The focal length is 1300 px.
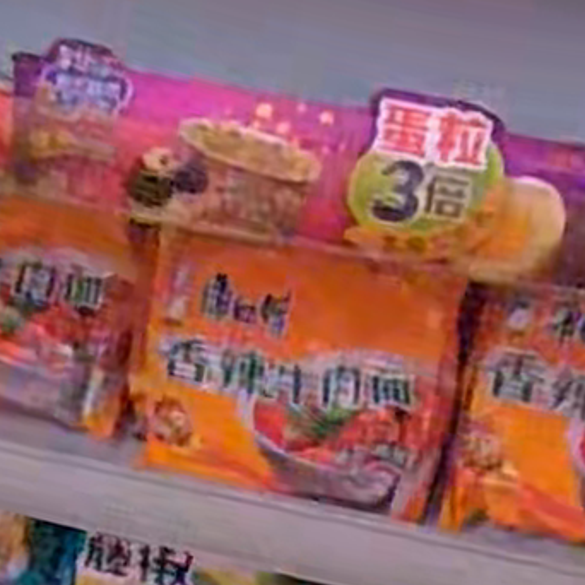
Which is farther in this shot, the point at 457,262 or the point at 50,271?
the point at 50,271

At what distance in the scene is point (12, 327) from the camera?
629 mm

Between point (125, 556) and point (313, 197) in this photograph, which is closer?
point (313, 197)

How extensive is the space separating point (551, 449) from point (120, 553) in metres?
0.34

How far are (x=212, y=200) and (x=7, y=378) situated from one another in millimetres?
236

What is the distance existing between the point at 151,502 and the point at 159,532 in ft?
0.07

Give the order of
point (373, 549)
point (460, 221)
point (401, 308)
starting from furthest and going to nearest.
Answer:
point (373, 549)
point (401, 308)
point (460, 221)

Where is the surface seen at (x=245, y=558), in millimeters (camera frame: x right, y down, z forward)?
(-29, 162, 789)

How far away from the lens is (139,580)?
2.667 feet

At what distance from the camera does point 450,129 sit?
409 millimetres

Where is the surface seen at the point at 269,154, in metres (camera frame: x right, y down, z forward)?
(-0.007, -0.044, 0.426)

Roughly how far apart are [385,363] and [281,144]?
178mm

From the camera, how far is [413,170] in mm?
414

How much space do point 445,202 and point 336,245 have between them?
0.04 meters

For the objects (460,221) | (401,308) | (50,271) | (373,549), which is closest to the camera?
(460,221)

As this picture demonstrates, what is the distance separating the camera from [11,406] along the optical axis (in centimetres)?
63.8

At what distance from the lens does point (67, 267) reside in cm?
62.6

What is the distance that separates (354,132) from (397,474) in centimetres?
21.6

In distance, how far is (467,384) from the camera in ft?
1.93

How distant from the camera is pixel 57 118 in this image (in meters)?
0.43

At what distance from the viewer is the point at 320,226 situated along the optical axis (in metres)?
0.43

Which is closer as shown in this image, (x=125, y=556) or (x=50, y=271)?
(x=50, y=271)

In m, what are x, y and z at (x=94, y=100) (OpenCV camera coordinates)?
(-0.065, -0.063, 0.433)
